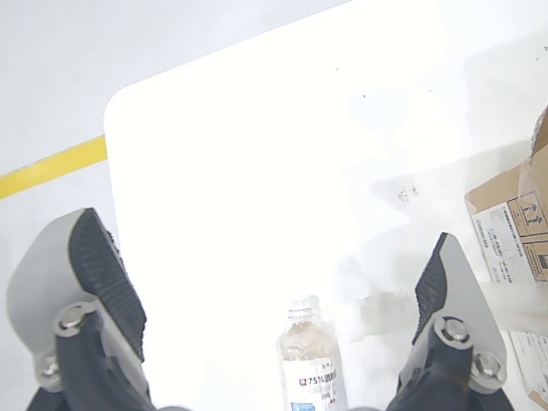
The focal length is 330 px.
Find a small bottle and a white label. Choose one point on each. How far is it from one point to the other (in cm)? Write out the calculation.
Small bottle: pixel (308, 354), depth ≈ 35.6 cm
White label: pixel (312, 384), depth ≈ 34.2 cm
Offset across the image ≈ 2.6 cm
Depth offset = 35.6 - 34.2 = 1.4 cm
Total distance = √(offset across the image² + depth offset²) = √(2.6² + 1.4²) = 3.0 cm
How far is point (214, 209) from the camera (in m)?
0.46
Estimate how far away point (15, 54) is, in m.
1.39
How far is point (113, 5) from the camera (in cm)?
129.2
